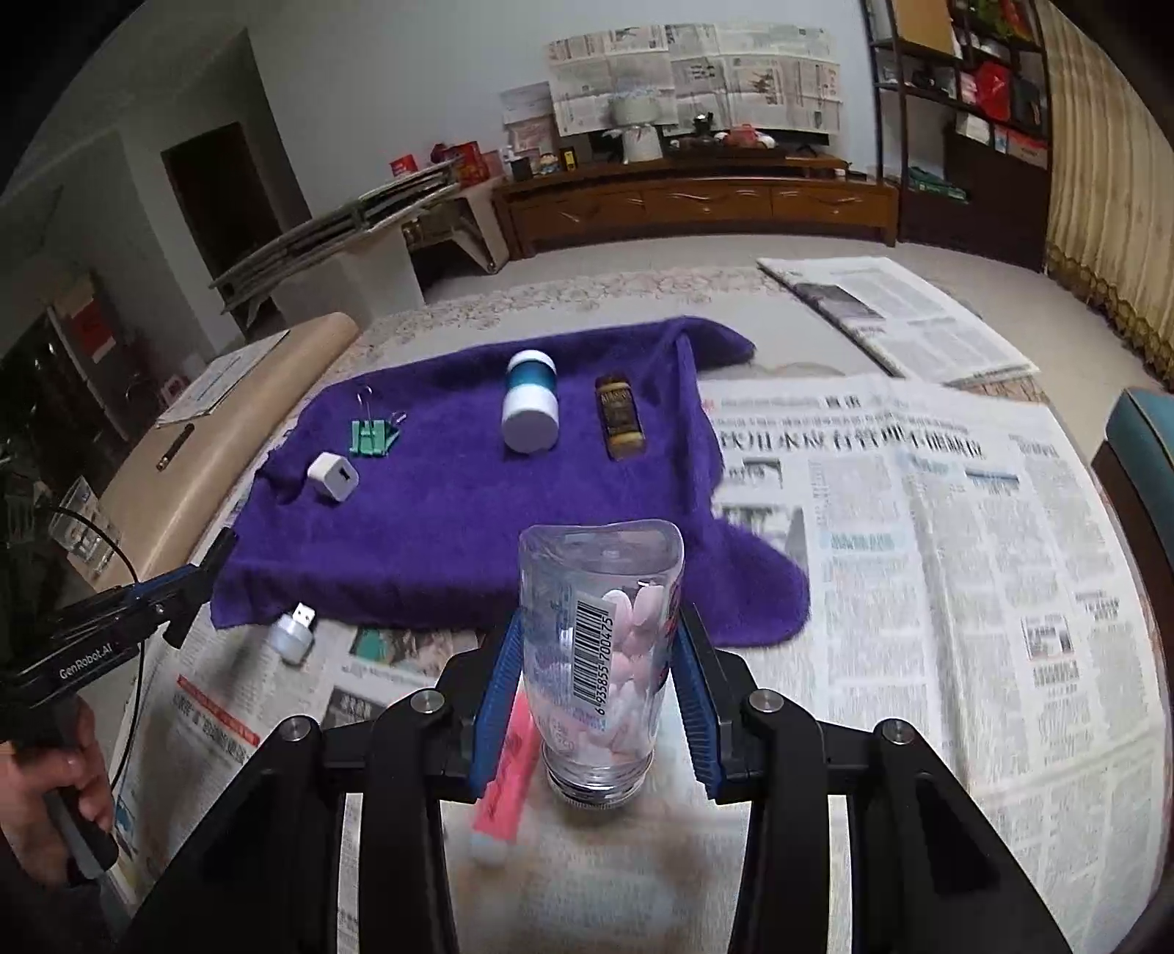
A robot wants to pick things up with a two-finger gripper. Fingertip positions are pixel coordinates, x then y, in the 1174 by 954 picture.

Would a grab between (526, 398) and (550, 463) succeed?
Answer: No

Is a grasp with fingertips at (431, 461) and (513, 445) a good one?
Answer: No

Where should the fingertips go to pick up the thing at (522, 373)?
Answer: [[483, 431], [597, 413]]

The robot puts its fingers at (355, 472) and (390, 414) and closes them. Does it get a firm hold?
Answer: No

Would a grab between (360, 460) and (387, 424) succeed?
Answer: Yes

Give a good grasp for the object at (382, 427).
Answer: [[357, 464], [395, 418]]

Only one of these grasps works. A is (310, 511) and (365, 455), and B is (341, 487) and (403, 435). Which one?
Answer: A

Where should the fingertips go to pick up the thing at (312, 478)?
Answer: [[311, 504], [365, 463]]

